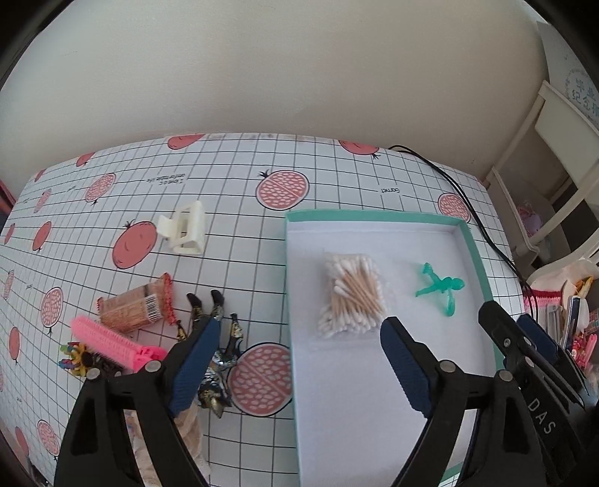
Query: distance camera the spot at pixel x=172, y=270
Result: ~22.2 centimeters
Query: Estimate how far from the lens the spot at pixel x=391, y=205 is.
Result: ~28.1 centimeters
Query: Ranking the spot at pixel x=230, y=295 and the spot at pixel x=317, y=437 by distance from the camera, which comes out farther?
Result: the spot at pixel x=230, y=295
